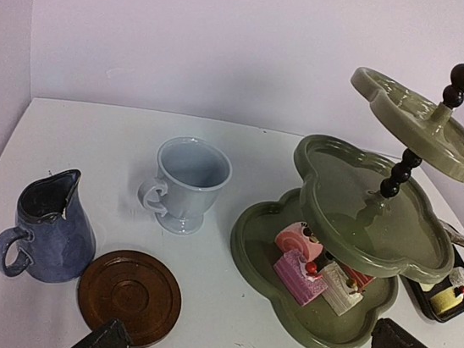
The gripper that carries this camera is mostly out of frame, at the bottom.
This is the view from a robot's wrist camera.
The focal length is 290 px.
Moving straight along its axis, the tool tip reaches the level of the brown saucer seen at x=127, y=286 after 0.14 m.
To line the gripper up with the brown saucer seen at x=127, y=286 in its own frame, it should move 0.13 m to the left and 0.12 m down.
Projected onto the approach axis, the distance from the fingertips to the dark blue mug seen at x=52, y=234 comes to 0.12 m.
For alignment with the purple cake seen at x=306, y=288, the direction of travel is right.
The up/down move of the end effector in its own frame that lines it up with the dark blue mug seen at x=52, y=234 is 0.04 m down.
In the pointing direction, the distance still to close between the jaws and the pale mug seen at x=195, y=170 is 0.27 m.
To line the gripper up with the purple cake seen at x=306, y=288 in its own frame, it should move 0.06 m to the right and 0.16 m down.
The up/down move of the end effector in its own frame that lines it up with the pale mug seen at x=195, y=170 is 0.04 m down.
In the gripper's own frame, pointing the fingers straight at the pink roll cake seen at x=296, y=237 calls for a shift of 0.06 m to the right and 0.12 m down.
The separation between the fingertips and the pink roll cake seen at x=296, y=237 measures 0.28 m.
